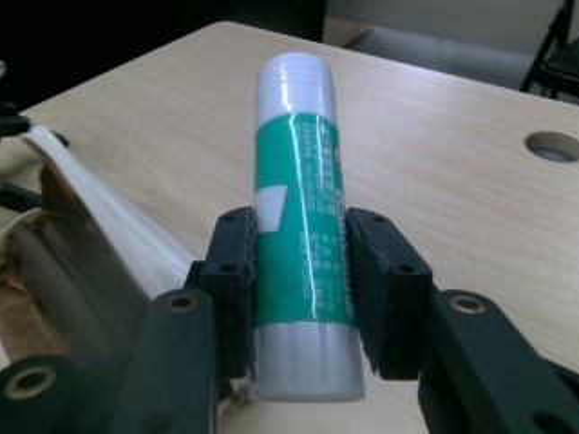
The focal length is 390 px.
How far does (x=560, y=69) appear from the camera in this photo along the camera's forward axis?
36.26 inches

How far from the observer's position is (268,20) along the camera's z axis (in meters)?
1.228

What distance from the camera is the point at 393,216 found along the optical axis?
33.1 cm

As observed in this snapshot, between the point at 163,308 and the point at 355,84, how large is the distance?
0.470 m

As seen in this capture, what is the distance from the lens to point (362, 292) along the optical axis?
91mm

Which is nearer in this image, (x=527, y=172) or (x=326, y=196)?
(x=326, y=196)

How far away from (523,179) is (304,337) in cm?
33.6

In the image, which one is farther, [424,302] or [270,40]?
[270,40]

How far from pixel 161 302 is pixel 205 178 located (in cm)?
32.3

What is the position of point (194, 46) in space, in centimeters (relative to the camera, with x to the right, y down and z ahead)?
(-15.2, -27.3, 61.7)

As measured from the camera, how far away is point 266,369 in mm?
87

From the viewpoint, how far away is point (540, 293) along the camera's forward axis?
0.272 metres

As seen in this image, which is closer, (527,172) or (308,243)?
(308,243)

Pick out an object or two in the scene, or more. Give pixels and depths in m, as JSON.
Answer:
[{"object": "open case", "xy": [53, 272], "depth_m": 0.262}, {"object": "green-and-white glue stick", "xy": [301, 217], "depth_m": 0.100}]

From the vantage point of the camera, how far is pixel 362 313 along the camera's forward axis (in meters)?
0.091

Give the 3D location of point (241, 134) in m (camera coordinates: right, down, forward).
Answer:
(-0.053, -0.090, 0.430)

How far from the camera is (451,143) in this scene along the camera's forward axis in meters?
0.395

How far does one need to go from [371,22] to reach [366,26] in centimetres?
3.7
